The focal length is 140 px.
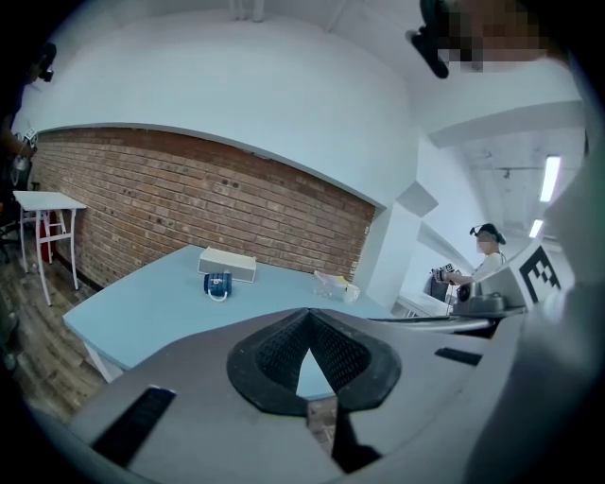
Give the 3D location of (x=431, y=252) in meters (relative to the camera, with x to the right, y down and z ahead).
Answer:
(1.668, 0.165, 1.512)

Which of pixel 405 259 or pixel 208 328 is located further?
pixel 405 259

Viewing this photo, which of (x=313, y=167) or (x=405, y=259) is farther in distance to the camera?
(x=405, y=259)

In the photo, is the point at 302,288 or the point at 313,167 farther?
the point at 313,167

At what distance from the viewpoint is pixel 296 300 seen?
0.584 meters

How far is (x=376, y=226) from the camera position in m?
1.060

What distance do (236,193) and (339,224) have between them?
0.742 m

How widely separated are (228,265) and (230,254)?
0.112 m

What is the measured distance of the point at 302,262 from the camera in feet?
3.289

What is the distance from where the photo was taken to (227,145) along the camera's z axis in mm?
733

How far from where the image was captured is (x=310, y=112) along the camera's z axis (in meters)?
0.719

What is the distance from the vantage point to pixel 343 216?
3.426 feet

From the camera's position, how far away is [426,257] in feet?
4.882

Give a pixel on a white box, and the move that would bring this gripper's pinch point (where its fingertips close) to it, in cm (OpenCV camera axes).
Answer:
(228, 264), offset (-32.8, 4.6, 43.8)

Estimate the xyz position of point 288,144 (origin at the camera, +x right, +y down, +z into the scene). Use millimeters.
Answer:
(-93, -553, 723)

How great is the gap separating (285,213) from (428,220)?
4.507ft

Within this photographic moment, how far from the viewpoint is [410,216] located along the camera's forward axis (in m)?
1.008

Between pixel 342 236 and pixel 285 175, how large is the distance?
1.993ft
